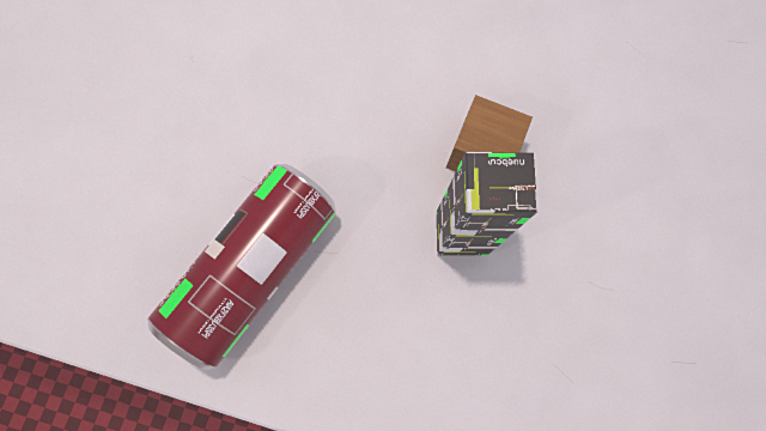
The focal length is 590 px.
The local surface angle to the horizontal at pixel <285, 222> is 21°.
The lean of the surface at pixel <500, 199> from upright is 90°.
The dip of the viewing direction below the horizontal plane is 76°.
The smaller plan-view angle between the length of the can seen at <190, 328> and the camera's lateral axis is 54°.
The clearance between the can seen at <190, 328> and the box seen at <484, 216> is 0.071 meters.
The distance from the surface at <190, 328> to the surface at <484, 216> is 0.185 meters.
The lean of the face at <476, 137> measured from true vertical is 90°.
